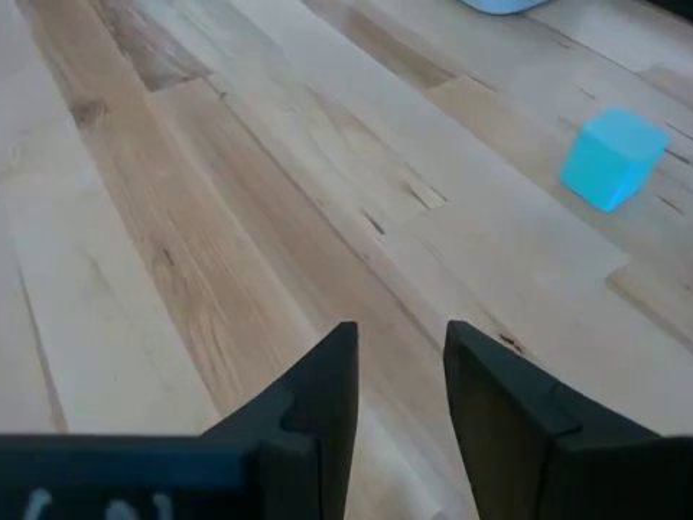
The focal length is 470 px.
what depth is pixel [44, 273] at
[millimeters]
193 millimeters
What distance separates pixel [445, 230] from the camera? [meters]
0.207 meters
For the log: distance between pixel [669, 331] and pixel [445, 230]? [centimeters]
9.5 centimeters
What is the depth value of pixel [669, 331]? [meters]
0.176 meters
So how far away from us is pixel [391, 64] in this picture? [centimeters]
29.3 centimeters
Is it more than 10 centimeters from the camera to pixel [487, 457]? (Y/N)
N
